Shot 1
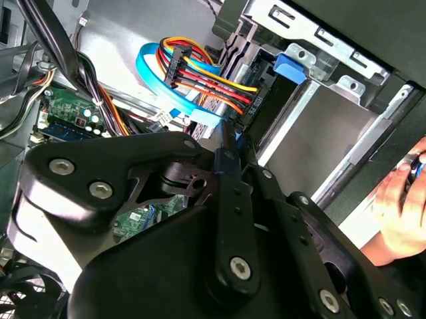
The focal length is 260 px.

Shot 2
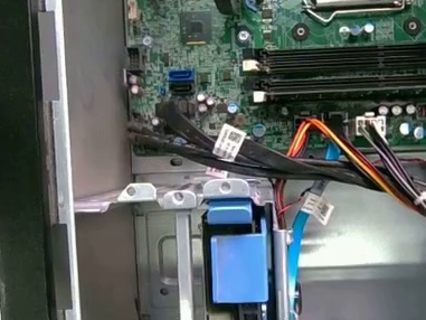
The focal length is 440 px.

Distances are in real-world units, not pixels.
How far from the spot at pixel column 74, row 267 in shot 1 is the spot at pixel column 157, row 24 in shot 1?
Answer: 0.258 m
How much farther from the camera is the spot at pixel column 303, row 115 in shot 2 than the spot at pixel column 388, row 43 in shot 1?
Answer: 0.160 m
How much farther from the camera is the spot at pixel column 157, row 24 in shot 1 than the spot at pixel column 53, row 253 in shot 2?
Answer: 0.103 m
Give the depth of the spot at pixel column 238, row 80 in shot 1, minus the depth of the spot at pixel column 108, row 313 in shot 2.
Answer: -0.102 m
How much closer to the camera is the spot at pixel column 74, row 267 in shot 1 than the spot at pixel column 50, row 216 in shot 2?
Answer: 0.096 m
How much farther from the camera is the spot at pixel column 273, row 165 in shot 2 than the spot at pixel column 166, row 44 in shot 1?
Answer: 0.085 m
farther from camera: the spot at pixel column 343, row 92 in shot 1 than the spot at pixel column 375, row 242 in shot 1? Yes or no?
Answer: no
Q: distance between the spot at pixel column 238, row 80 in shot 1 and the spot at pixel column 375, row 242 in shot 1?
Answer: 0.442 m
